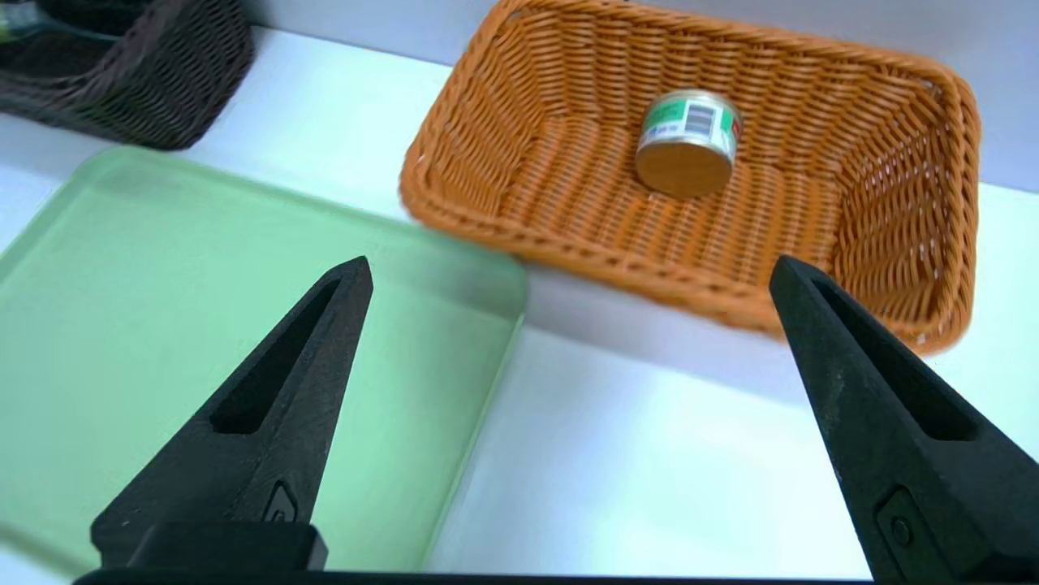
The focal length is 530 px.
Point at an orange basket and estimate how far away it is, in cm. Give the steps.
Pixel: (571, 262)
Opposite edges: (426, 118), (977, 221)
Size in the image = √((977 - 426)² + (221 - 118)²) = 561 px
Actual size ≈ 29.4 cm
Distance = focal length × actual size / size in the image = 530 × 29.4 / 561 = 27.8 cm
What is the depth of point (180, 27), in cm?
37.1
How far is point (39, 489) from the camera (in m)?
0.316
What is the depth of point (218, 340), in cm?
35.5
